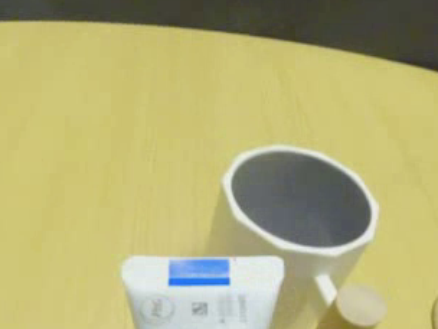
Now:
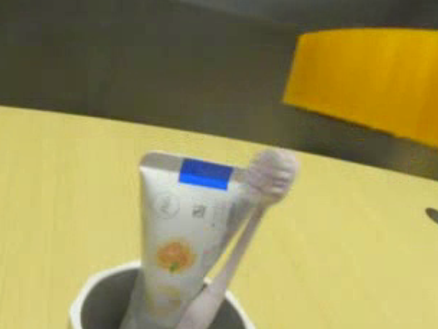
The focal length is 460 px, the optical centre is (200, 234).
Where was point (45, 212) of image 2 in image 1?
[190, 110]
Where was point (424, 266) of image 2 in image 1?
out of view
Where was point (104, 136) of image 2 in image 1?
[237, 51]
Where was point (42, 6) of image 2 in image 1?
out of view
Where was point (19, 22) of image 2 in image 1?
out of view
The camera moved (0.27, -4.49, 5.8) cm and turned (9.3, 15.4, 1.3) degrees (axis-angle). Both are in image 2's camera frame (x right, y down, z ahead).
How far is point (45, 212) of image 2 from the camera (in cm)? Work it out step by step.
In image 1: (190, 110)
Lens distortion: too large to triangulate
Depth ≈ 39.2 cm
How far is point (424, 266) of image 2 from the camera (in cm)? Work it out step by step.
In image 1: out of view, so can't triangulate
Depth ≈ 50.4 cm
